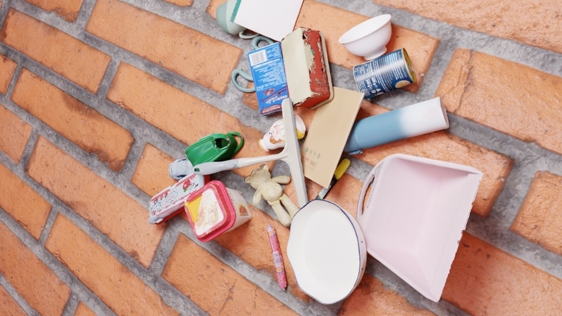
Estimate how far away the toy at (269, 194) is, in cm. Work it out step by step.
Endpoints: (248, 175), (298, 210)
Actual size ≈ 13.8 cm
Size in the image = √((298 - 248)² + (210 - 175)²) = 61 px
Focal length ≈ 470 px
Distance from the camera = focal length × actual size / size in the image = 470 × 13.8 / 61 = 106.3 cm
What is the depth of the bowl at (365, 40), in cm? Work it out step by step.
Endpoints: (338, 41), (391, 17)
Actual size ≈ 12.3 cm
Size in the image = √((391 - 338)² + (41 - 17)²) = 58 px
Distance from the camera = focal length × actual size / size in the image = 470 × 12.3 / 58 = 99.7 cm
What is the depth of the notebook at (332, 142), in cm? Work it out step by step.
Endpoints: (345, 89), (310, 179)
Actual size ≈ 20.9 cm
Size in the image = √((345 - 310)² + (179 - 89)²) = 97 px
Distance from the camera = focal length × actual size / size in the image = 470 × 20.9 / 97 = 101.3 cm
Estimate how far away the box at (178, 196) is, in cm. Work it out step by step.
Endpoints: (149, 215), (209, 177)
Actual size ≈ 17.8 cm
Size in the image = √((209 - 149)² + (215 - 177)²) = 71 px
Distance from the camera = focal length × actual size / size in the image = 470 × 17.8 / 71 = 117.8 cm
